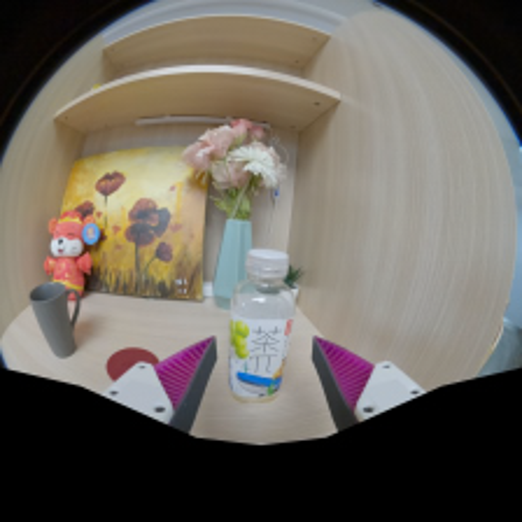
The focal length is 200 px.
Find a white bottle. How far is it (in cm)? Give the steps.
Position in the image: (262, 306)
Edge pixels: (230, 324), (289, 326)
Size in the image = √((289 − 230)² + (326 − 324)²) = 59 px
True size ≈ 5.4 cm
Depth = focal length × true size ÷ size in the image = 200 × 5.4 ÷ 59 = 18.3 cm
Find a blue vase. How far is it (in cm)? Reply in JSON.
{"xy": [236, 241], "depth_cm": 41.7}
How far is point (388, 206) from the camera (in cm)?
22.6
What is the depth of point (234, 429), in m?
0.157
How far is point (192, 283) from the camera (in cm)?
46.6
